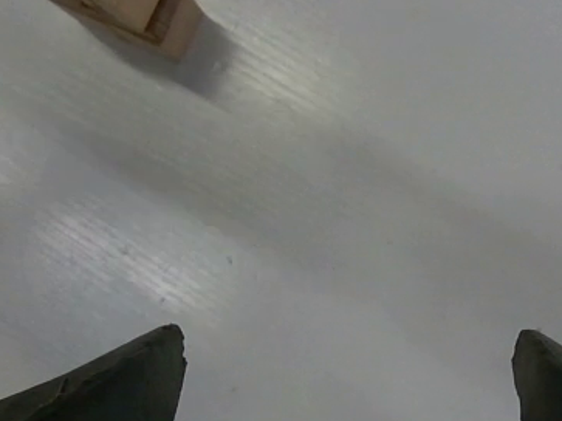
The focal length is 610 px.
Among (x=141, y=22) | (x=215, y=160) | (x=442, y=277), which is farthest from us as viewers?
(x=215, y=160)

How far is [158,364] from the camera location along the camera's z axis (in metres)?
0.136

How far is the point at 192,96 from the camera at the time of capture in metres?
0.329

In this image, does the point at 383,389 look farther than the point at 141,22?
Yes

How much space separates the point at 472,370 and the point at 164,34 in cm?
22.3

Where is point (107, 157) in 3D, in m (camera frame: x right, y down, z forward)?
(-0.089, -0.027, 0.336)

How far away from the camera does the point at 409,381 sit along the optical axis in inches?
12.04

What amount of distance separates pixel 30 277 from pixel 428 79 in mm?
233

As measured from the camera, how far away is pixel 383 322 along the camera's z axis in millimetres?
309

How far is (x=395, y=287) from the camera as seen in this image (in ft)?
1.013

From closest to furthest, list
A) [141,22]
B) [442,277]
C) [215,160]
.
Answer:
1. [141,22]
2. [442,277]
3. [215,160]

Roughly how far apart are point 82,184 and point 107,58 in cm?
6.7

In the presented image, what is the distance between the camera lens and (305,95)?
1.049 ft

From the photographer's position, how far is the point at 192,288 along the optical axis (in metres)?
0.326

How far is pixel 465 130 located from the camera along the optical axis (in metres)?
0.305

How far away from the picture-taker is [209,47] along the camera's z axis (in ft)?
1.078

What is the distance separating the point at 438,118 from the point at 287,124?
3.06 inches

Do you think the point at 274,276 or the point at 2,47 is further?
the point at 2,47

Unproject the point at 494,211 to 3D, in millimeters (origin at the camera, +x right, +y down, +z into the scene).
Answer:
(109, 0, 302)

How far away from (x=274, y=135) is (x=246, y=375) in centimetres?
12.6

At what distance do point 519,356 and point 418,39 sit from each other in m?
0.214

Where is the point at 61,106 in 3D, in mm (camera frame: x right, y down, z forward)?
(-113, -53, 341)

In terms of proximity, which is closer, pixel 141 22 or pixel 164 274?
pixel 141 22
